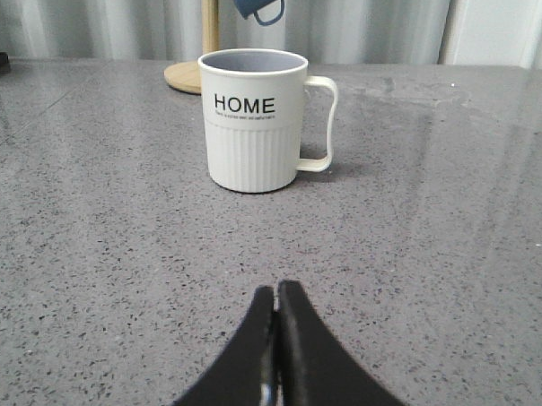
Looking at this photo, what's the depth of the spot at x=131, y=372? 209 mm.
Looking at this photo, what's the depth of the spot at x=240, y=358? 79 mm.
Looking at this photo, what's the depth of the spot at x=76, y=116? 493 mm.
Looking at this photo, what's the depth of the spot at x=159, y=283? 262 mm.
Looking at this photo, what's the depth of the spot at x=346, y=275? 272 mm.
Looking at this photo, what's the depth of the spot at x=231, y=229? 311 mm.
